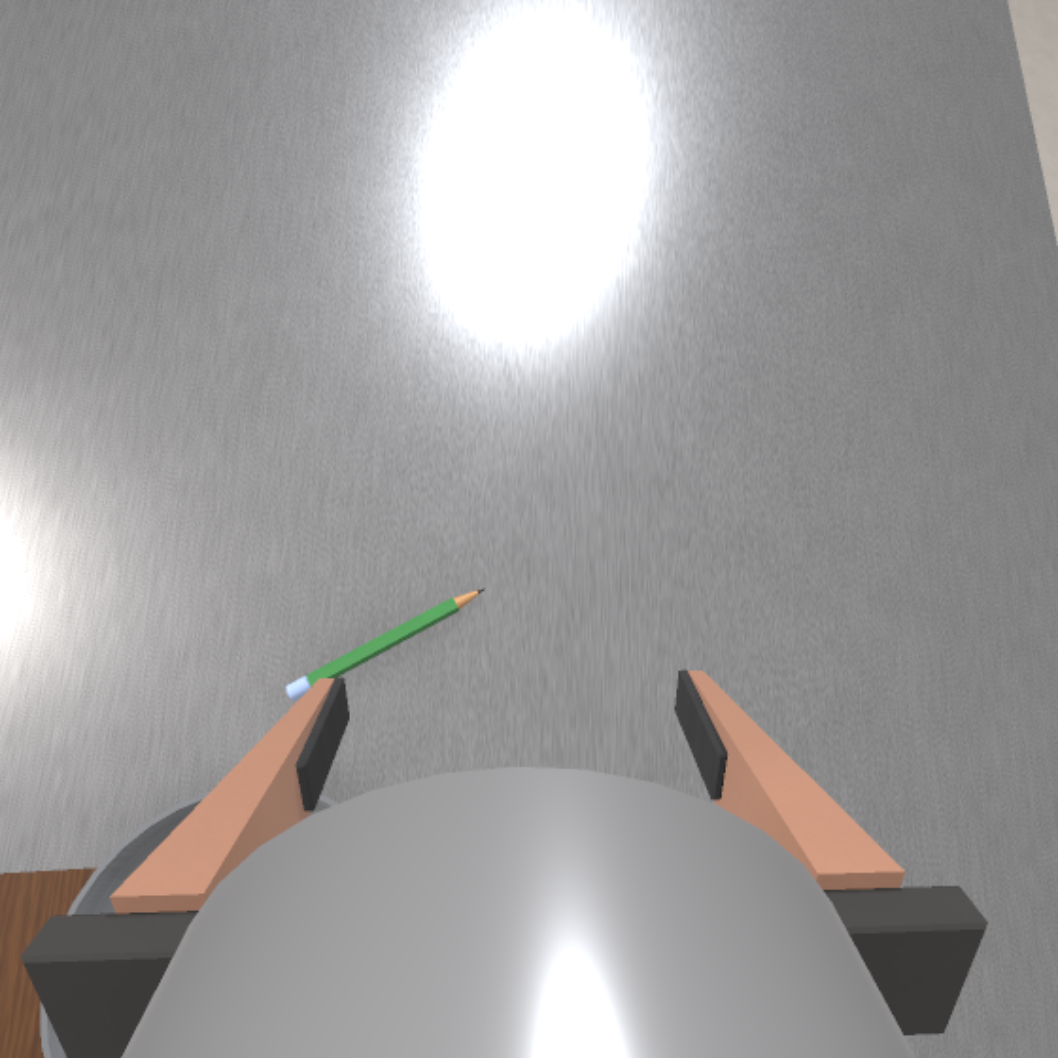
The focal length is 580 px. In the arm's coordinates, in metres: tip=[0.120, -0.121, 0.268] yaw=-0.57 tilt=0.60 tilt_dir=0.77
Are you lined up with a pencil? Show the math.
Pencil: pixel (380, 645)
Where the gripper would land, going straight down: (449, 672)
Gap right in the image ≈ -0.047 m
Gap up in the image ≈ 0.019 m
Image right, in the arm's axes = (cos(yaw), sin(yaw)) = (cos(-0.57), sin(-0.57)) = (0.842, -0.540)
Image up, in the arm's axes = (-sin(yaw), cos(yaw)) = (0.540, 0.842)
Move = gap right × image right + gap up × image up = -0.047 × (0.842, -0.540) + 0.019 × (0.540, 0.842) = (-0.029, 0.041) m
Goal = tip + move = (0.120, -0.121) + (-0.029, 0.041) = (0.091, -0.080) m
Distance to move = √((-0.029)² + 0.041²) = 0.050 m
Lined up (within 0.02 m)? 0.050 ≥ 0.02, so no
